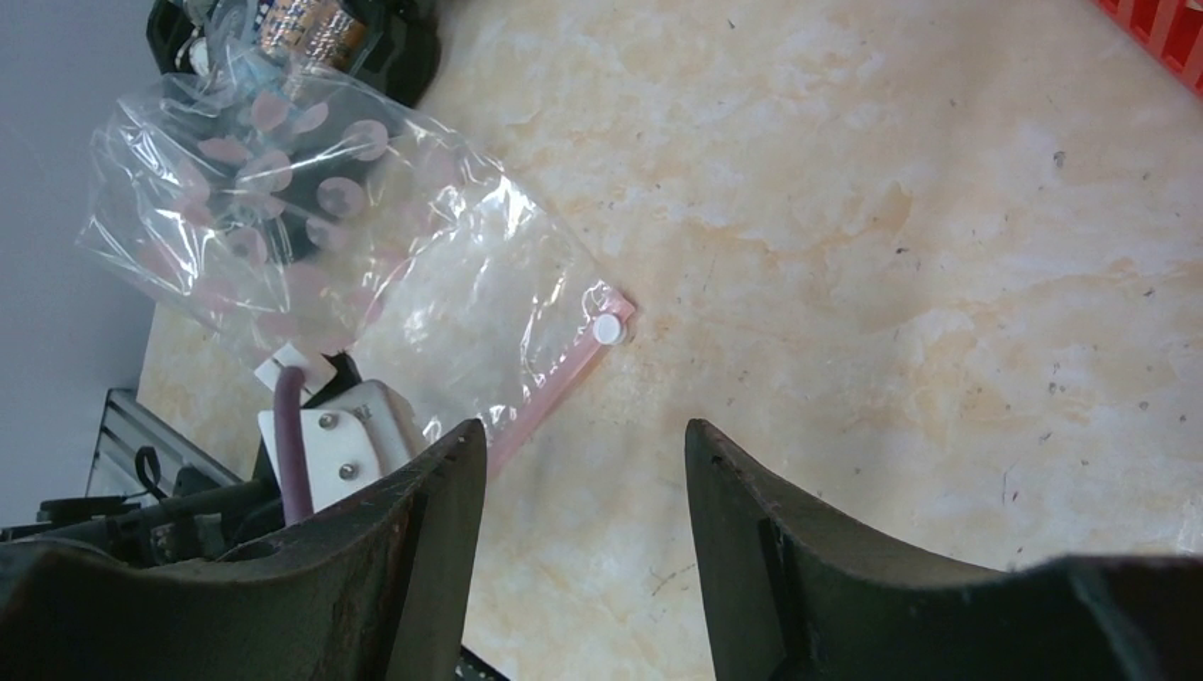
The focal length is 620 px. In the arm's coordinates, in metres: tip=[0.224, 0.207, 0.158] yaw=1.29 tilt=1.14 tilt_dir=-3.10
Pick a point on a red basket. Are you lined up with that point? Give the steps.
Red basket: pixel (1166, 29)
Going straight down, the gripper lands at: (776, 440)
Gap right in the picture ≈ 0.136 m
Gap up in the picture ≈ 0.119 m
Picture right, in the arm's axes = (cos(yaw), sin(yaw)) = (cos(1.29), sin(1.29)) = (0.277, 0.961)
Picture up, in the arm's axes = (-sin(yaw), cos(yaw)) = (-0.961, 0.277)
Move = gap right × picture right + gap up × picture up = 0.136 × (0.277, 0.961) + 0.119 × (-0.961, 0.277) = (-0.077, 0.164) m
Target = tip + move = (0.224, 0.207) + (-0.077, 0.164) = (0.147, 0.371) m
Distance to move = √((-0.077)² + 0.164²) = 0.181 m
Lined up (within 0.02 m)? 0.181 ≥ 0.02, so no
